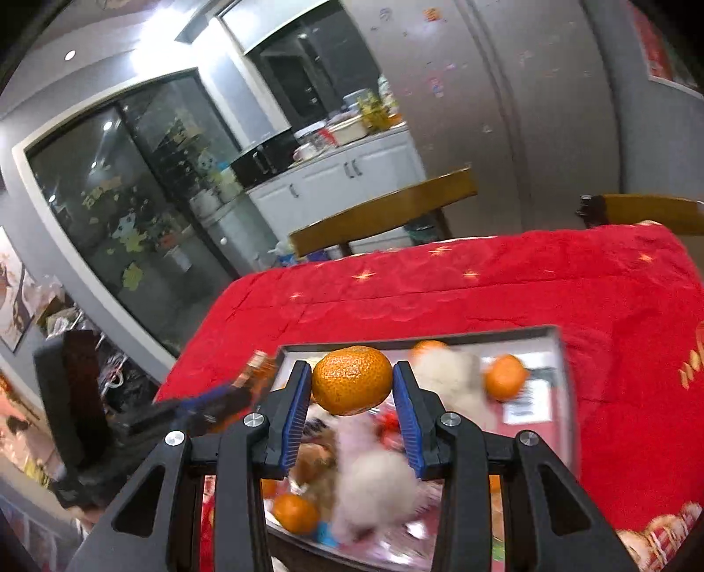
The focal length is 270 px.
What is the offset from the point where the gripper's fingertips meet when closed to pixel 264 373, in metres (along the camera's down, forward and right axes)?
(0.022, 0.072, -0.069)

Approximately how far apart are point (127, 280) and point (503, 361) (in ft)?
5.757

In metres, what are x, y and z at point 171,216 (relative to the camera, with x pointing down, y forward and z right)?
(-0.550, 1.463, -1.196)

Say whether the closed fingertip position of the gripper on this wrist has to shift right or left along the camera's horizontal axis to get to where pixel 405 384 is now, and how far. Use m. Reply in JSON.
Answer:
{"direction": "right", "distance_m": 0.020}

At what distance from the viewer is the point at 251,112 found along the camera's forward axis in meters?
1.699

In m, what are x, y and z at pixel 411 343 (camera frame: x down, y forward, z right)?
(0.044, 0.260, 0.059)

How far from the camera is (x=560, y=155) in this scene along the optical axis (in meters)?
0.692

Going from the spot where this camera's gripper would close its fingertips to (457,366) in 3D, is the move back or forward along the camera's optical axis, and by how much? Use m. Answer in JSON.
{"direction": "forward", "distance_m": 0.049}

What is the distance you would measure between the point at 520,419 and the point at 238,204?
2.258 m

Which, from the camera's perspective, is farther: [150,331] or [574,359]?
[150,331]

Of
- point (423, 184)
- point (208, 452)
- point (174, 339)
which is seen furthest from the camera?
point (174, 339)

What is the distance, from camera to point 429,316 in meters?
0.318

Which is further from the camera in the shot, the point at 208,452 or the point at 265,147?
the point at 265,147

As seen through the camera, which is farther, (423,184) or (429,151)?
(429,151)

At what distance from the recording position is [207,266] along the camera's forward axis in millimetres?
1732

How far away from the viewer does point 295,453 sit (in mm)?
76

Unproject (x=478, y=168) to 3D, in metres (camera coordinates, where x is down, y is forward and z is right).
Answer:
(-0.518, 0.899, 0.507)

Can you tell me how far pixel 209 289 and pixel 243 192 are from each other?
863 mm

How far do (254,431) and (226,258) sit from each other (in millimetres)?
2029

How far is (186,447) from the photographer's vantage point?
0.203 feet

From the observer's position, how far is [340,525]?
0.502 feet

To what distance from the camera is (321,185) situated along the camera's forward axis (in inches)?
65.24

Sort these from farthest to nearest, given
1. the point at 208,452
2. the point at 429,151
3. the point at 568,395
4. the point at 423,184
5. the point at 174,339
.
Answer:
the point at 174,339 → the point at 429,151 → the point at 423,184 → the point at 568,395 → the point at 208,452

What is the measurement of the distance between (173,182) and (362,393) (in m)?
1.994

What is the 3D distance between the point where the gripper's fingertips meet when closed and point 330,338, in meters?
0.240

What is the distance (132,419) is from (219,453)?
0.169 metres

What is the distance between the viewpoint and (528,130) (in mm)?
696
